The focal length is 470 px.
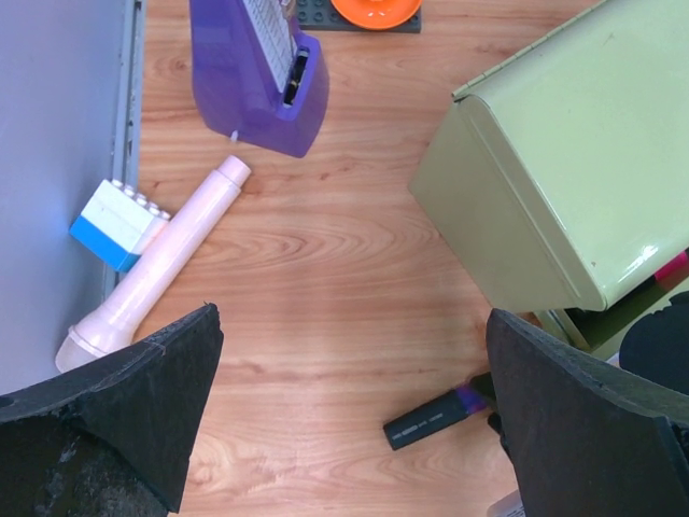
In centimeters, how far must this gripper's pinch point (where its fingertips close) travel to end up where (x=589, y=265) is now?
17.1

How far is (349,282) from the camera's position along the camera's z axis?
1.434 ft

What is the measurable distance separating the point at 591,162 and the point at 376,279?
0.736 feet

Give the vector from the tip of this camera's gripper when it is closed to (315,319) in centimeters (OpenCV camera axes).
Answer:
(-2.9, 3.7, 28.2)

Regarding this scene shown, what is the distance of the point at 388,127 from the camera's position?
461 mm

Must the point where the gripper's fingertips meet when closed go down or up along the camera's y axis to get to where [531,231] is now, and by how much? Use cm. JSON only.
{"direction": "up", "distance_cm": 3.6}

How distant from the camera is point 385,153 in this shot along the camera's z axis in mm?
457

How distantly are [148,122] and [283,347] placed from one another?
254 mm

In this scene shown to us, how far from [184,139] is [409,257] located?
24.5 cm

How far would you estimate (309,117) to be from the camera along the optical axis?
422 millimetres

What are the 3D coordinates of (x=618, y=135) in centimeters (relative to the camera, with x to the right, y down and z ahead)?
(15.5, -7.0, 25.8)

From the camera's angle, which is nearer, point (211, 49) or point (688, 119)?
point (688, 119)

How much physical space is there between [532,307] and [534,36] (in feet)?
0.99

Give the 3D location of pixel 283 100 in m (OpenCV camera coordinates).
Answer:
(-0.052, -0.134, 0.399)

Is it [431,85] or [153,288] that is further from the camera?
[431,85]

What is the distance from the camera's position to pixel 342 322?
43.1 cm

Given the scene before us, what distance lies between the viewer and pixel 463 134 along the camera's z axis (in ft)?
0.96

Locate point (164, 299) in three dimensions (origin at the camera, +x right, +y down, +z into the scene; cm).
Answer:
(-16.5, 3.8, 43.0)

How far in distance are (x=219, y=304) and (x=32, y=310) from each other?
0.14m

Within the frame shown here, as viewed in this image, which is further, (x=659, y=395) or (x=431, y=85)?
(x=431, y=85)

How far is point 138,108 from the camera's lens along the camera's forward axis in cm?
45.6

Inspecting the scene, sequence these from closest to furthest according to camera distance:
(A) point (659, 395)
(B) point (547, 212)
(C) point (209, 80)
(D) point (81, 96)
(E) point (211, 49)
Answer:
(A) point (659, 395), (B) point (547, 212), (E) point (211, 49), (C) point (209, 80), (D) point (81, 96)

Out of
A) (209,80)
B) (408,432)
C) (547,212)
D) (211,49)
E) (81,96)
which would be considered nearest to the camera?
(547,212)

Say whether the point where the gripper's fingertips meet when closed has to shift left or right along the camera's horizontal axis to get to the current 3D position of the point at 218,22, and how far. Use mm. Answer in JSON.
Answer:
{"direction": "left", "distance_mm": 85}

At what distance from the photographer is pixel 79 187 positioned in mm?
433

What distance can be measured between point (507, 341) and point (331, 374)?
31.2 cm

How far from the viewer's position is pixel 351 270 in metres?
0.44
